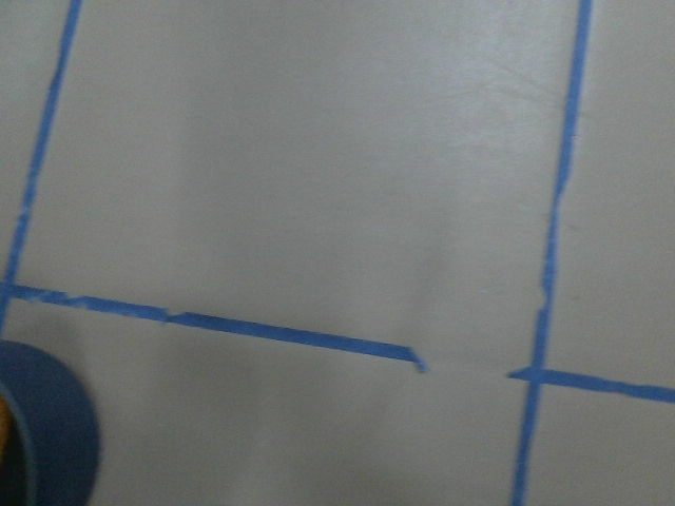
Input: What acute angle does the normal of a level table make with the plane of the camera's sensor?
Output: 83°
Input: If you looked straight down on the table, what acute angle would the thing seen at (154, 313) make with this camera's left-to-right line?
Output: 10°
